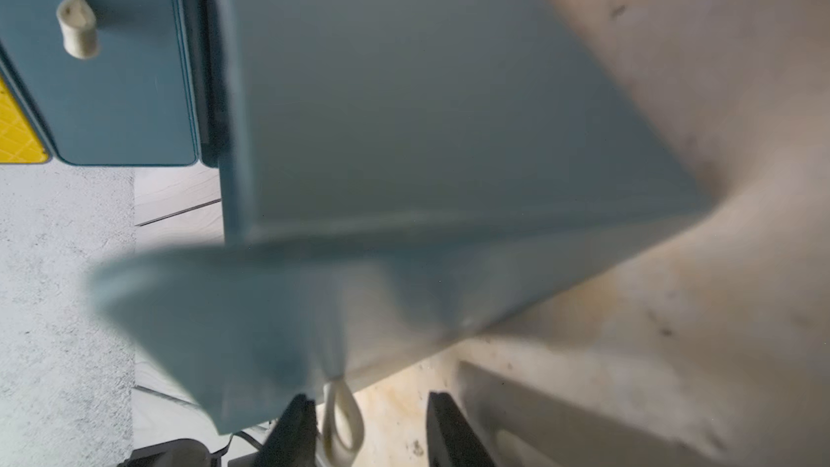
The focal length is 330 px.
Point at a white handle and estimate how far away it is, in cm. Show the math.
Pixel: (344, 457)
Opposite edges: (323, 424), (363, 424)
Apparent span = 363 − 323 = 40 px
True span ≈ 1.1 cm
Distance = focal length × true span / apparent span = 330 × 1.1 / 40 = 9.1 cm
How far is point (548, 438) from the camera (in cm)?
6.4
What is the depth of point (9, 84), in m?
0.157
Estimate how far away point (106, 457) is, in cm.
52.0
